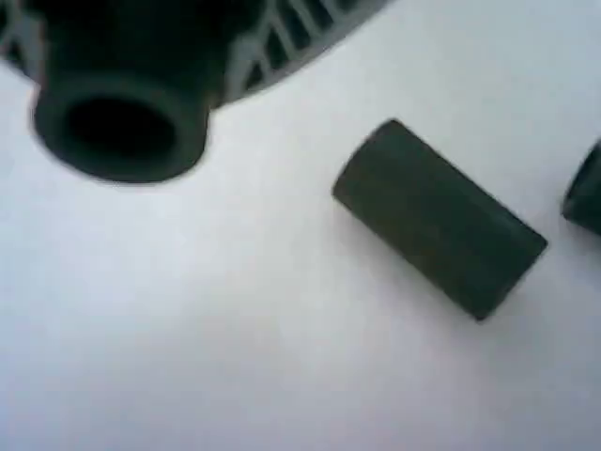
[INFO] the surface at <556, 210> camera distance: 18.1 centimetres
